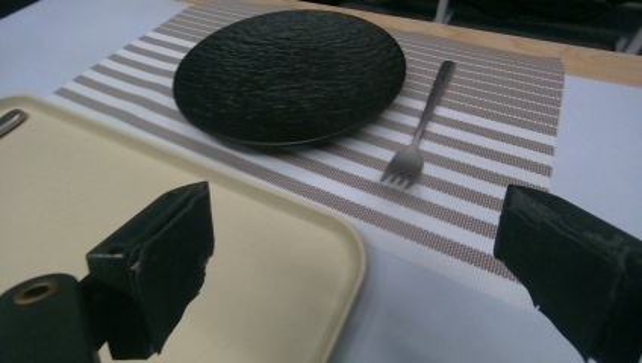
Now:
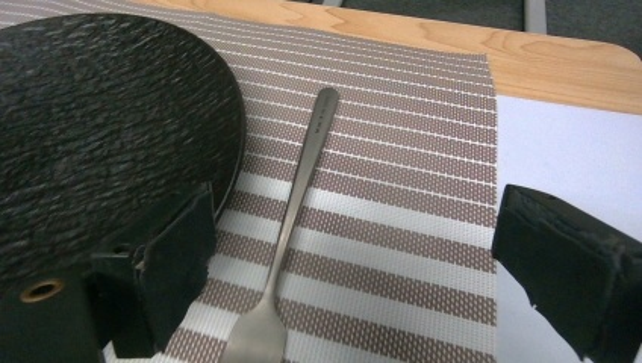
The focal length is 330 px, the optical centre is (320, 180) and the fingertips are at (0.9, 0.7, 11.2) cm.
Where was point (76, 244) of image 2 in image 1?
[310, 109]
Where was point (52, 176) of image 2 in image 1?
[291, 82]
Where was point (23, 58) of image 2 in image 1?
[275, 29]
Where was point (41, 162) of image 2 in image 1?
[285, 76]
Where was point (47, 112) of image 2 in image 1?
[287, 55]
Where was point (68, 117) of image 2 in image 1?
[299, 58]
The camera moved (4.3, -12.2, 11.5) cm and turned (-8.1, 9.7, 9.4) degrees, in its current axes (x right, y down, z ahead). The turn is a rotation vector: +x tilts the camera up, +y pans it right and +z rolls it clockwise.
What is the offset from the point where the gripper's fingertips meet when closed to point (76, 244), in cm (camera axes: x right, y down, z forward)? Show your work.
Same point in image 1: (310, 109)
Lens distortion: small
Without the rotation = (310, 109) rotated by (8.1, -9.7, -9.4) degrees = (235, 64)
Disparity in y = 64 - 244 = -180 px
Pixels from centre = 64 - 180 = -116 px
Depth = (focal length · move down - pixels from centre · move ahead) / disparity = (330 · (-12.2) - (-116) · 11.5) / (-180) = (-4026 - (-1334)) / (-180) = -2692 / (-180) = 15.0 cm
Right of the camera = (x - centre x) · depth / focal length = (76 - 320) · 15.0 / 330 = -11.1 cm
Down from the camera = (y - centre y) · depth / focal length = (244 - 180) · 15.0 / 330 = 2.9 cm
Offset = (right, down, depth) - fingertips = (-11.1, 2.9, 15.0) - (0.9, 0.7, 11.2) = (-12.0, 2.2, 3.8) cm
If I closed now, would that point be between the fingertips? no
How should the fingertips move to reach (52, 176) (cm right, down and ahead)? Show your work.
Same point in image 1: (291, 82)
Lens distortion: small
Without the rotation = (291, 82) rotated by (8.1, -9.7, -9.4) degrees = (209, 36)
Disparity in x = 209 - 52 = 157 px
Pixels from centre = 209 - 320 = -111 px
Depth = (focal length · move right - pixels from centre · move ahead) / disparity = (330 · 4.3 - (-111) · 11.5) / 157 = (1419 - (-1276.5)) / 157 = 2695.5 / 157 = 17.2 cm
Right of the camera ≈ -14.1 cm
Down from the camera ≈ -0.3 cm
Offset = (right, down, depth) - fingertips = (-14.1, -0.3, 17.2) - (0.9, 0.7, 11.2) = (-15.0, -1.0, 6.0) cm
If I closed now, would that point be between the fingertips? no
